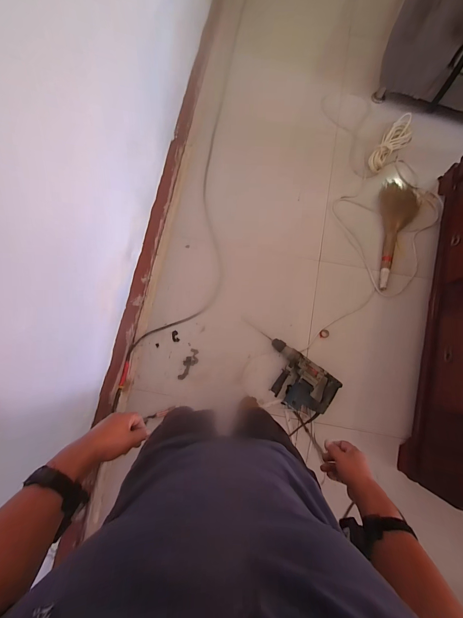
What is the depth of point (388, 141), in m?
1.497
